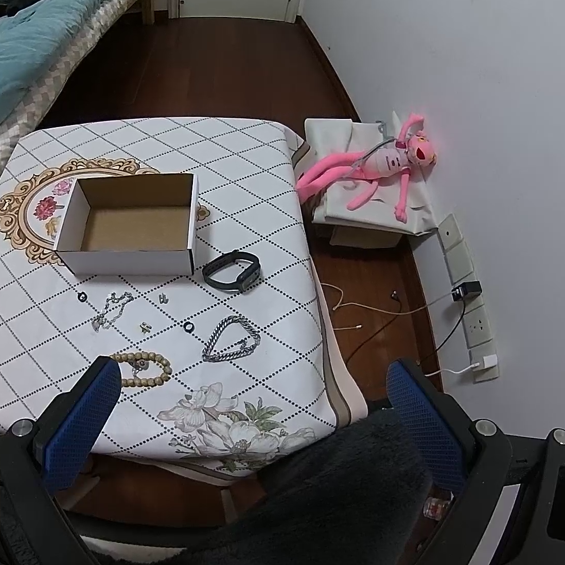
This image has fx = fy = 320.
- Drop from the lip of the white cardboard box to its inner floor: 7.0 centimetres
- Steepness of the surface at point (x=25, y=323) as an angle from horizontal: 0°
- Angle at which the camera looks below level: 64°
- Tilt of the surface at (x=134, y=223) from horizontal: 2°
